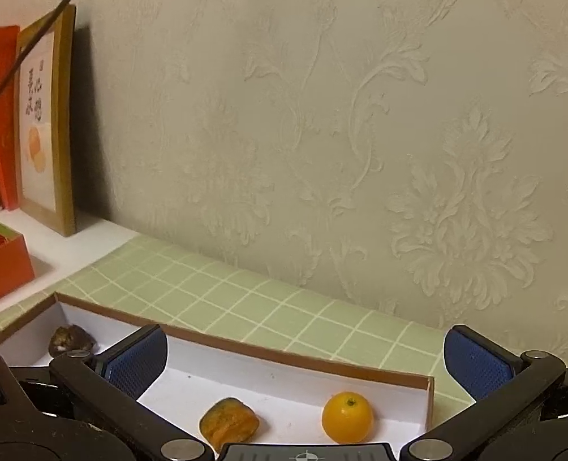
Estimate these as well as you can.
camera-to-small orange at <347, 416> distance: 9.1 inches
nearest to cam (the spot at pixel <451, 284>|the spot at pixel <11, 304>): The spot at pixel <451, 284>
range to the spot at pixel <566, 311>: 11.4 inches
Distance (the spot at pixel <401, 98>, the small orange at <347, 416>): 9.4 inches
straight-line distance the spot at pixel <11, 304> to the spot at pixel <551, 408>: 20.3 inches
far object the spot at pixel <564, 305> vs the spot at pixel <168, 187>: The spot at pixel <168, 187>
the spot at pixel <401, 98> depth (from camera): 12.5 inches
